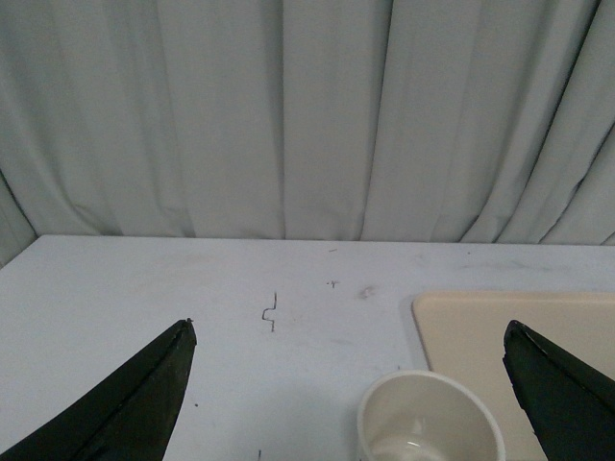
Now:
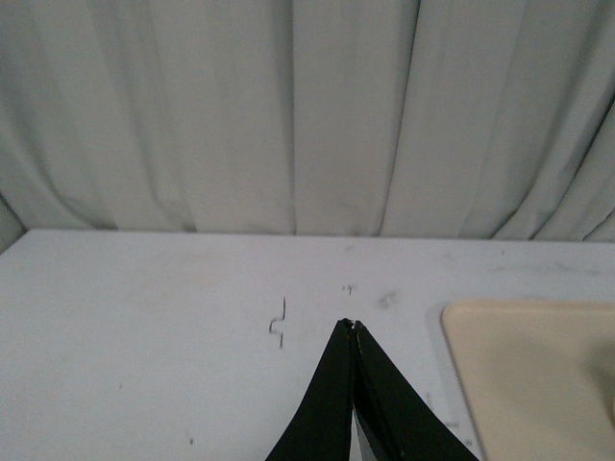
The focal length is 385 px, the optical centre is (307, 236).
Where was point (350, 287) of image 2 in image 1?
[333, 282]
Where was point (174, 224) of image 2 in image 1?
[175, 229]
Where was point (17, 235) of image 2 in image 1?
[30, 240]
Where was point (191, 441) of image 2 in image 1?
[196, 405]
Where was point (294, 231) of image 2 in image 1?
[284, 236]
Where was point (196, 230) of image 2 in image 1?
[195, 235]
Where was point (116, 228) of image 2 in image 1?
[122, 234]
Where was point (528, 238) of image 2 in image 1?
[492, 241]
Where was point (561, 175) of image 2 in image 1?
[514, 184]
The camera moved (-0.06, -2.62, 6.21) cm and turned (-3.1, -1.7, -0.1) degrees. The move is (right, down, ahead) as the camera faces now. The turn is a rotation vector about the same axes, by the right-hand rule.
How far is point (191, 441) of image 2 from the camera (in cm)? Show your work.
In image 1: (196, 405)
Lens distortion: small
Corrected for the turn = (196, 405) rotated by (3.1, 1.7, 0.1) degrees = (210, 379)
Shift in y = 379 - 441 = -62 px
Pixels from centre = 379 - 236 = 143 px
Depth = (focal length * move down - pixels from centre * move ahead) / shift = (385 * (-2.62) - 143 * 6.21) / (-62) = (-1008.7 - 888.03) / (-62) = -1896.73 / (-62) = 30.6 cm
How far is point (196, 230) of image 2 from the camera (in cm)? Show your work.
In image 1: (195, 235)
Lens distortion: small
Corrected for the turn = (195, 235) rotated by (3.1, 1.7, 0.1) degrees = (207, 214)
Shift in y = 214 - 230 = -16 px
Pixels from centre = 214 - 236 = -22 px
Depth = (focal length * move down - pixels from centre * move ahead) / shift = (385 * (-2.62) - (-22) * 6.21) / (-16) = (-1008.7 - (-136.62)) / (-16) = -872.08 / (-16) = 54.5 cm
